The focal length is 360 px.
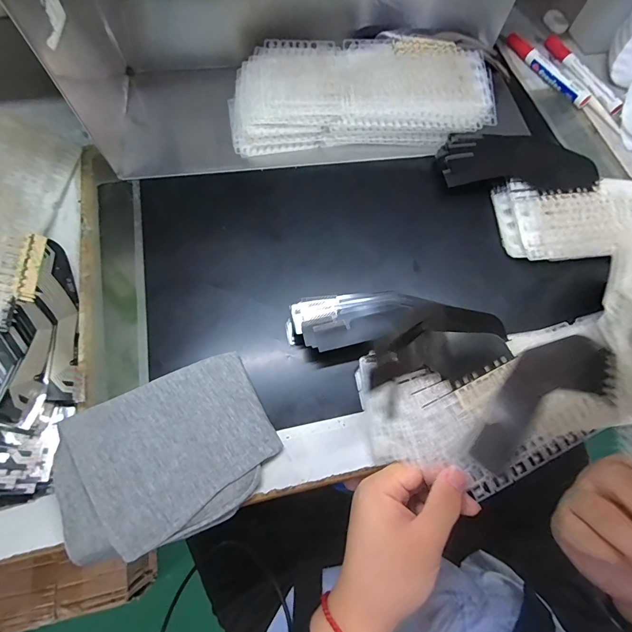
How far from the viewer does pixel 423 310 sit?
0.913 feet

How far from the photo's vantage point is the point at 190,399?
28.7cm

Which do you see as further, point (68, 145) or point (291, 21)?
point (291, 21)

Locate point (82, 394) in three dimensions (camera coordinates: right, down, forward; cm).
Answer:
(-18.9, 6.4, 29.1)

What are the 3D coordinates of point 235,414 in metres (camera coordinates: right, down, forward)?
(-0.063, 0.077, 0.282)

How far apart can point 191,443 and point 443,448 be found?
0.19 metres

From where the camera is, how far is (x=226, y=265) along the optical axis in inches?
13.48

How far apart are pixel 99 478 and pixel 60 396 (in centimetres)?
7.1

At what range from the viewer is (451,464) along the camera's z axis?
0.27m

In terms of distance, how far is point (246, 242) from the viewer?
0.35 m

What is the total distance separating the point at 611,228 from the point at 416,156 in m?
0.21

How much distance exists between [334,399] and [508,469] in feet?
0.46

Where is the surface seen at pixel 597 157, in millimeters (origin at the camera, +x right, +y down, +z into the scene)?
(331, -187, 422)

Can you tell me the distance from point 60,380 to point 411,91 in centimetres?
43.7

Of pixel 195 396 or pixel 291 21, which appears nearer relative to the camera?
pixel 195 396

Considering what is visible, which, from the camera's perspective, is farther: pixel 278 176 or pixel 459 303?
pixel 278 176

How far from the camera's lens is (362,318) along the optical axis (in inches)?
11.52

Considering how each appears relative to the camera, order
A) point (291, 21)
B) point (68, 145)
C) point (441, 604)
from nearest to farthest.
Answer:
point (441, 604)
point (68, 145)
point (291, 21)

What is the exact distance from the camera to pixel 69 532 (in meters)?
0.26

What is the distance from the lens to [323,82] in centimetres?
39.0

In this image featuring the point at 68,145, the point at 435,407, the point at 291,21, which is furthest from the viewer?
the point at 291,21

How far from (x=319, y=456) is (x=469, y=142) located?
36.0 cm

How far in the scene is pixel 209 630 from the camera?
0.46 m
